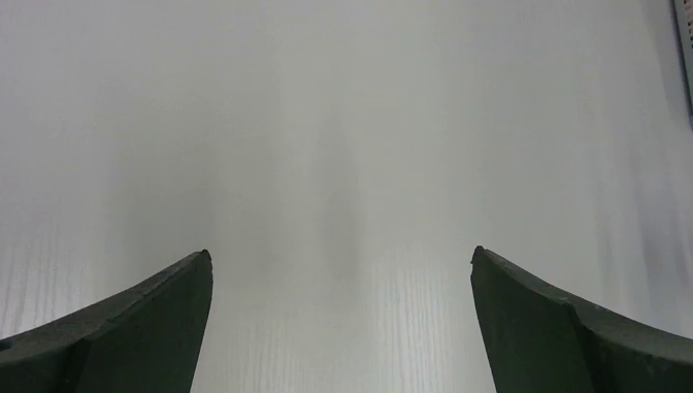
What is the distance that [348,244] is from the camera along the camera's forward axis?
0.313 meters

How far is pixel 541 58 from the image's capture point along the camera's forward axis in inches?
17.75

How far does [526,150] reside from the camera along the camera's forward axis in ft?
1.359

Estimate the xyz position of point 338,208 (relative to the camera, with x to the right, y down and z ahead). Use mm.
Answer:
(-5, 9, 315)

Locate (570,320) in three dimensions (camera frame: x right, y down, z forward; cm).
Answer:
(4.4, 2.4, 8.7)

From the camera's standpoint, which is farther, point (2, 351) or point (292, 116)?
point (292, 116)

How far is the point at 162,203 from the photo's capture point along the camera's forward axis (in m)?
0.265

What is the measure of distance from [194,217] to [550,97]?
14.18 inches

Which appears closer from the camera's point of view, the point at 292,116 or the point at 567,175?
the point at 292,116

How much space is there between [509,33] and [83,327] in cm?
44.9

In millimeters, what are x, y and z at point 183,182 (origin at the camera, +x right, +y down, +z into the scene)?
(-99, -9, 272)

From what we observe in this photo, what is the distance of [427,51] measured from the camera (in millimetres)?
383

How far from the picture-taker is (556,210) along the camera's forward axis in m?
0.416

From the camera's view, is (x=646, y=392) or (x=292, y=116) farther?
(x=292, y=116)

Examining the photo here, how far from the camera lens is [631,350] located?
6.8 cm

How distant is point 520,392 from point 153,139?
0.792 ft

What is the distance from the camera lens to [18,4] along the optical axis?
252 mm

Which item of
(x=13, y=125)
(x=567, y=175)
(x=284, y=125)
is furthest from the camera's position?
(x=567, y=175)

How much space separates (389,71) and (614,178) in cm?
28.0

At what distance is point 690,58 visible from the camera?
1.855ft

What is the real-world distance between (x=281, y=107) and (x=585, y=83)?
347 mm

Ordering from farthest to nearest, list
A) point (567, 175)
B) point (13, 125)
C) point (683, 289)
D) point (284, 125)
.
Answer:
point (683, 289) > point (567, 175) > point (284, 125) > point (13, 125)

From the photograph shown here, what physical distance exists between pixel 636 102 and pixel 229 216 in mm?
487
